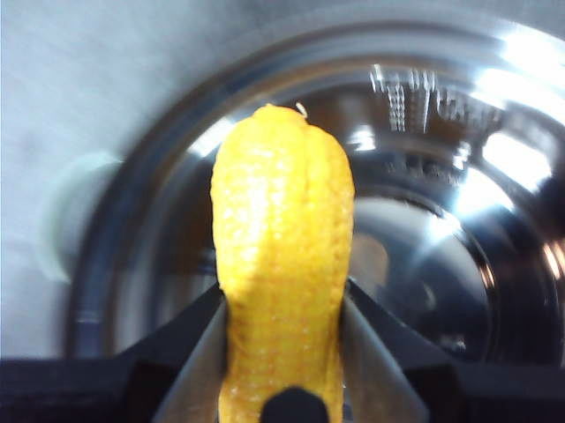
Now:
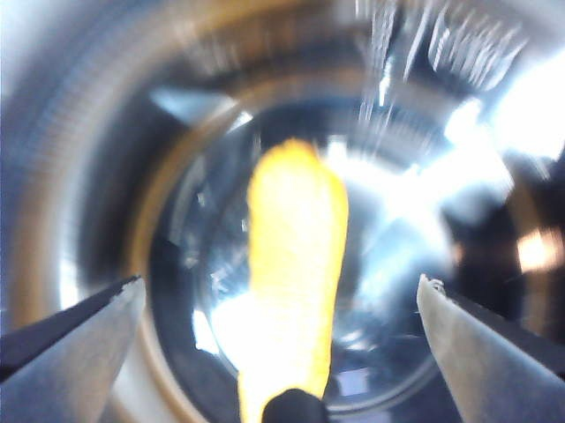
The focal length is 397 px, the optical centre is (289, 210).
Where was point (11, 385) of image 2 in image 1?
on the gripper
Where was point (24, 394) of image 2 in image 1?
on the gripper
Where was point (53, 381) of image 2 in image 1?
on the gripper
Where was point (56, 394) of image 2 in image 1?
on the gripper
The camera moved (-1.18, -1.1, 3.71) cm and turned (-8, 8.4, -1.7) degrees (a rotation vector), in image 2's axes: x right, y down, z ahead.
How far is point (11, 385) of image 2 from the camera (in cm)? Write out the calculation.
In image 1: it moves with the camera, so can't triangulate
Depth ≈ 5.4 cm
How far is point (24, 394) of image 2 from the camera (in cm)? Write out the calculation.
In image 1: it moves with the camera, so can't triangulate
Depth ≈ 5.2 cm
